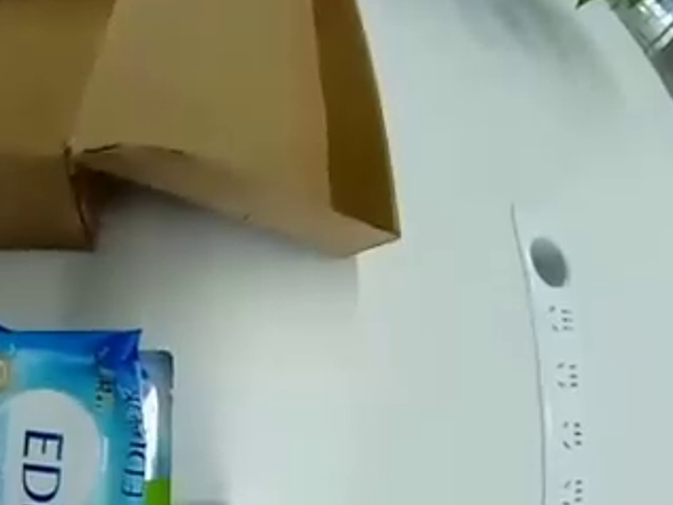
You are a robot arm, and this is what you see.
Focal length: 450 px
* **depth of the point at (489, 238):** 31.4 cm.
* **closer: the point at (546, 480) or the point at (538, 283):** The point at (546, 480).
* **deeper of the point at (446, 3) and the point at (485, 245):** The point at (446, 3).
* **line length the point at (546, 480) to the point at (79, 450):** 28.3 cm.
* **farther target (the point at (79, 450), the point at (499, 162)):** The point at (499, 162).
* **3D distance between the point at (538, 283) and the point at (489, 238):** 5.2 cm.
